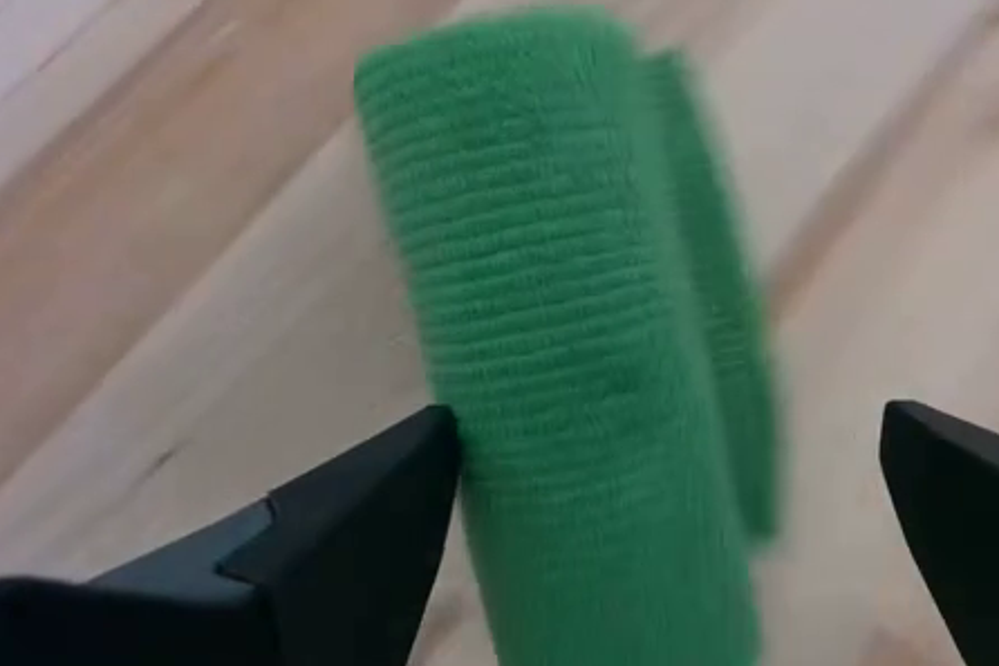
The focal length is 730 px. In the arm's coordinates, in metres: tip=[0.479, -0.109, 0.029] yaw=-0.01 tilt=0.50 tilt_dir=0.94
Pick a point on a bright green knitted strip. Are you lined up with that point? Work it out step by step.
Bright green knitted strip: pixel (507, 104)
Spot straight below the gripper: (676, 437)
Offset right in the picture ≈ -0.026 m
Offset up in the picture ≈ 0.048 m
Picture right, in the arm's axes = (cos(yaw), sin(yaw)) = (cos(-0.01), sin(-0.01)) = (1.000, -0.010)
Picture up, in the arm's axes = (-sin(yaw), cos(yaw)) = (0.010, 1.000)
Move = offset right × picture right + offset up × picture up = -0.026 × (1.000, -0.010) + 0.048 × (0.010, 1.000) = (-0.026, 0.048) m
New position = tip + move = (0.479, -0.109) + (-0.026, 0.048) = (0.453, -0.061) m
Length of the move = √((-0.026)² + 0.048²) = 0.055 m
Lined up (within 0.02 m)? 0.055 ≥ 0.02, so no
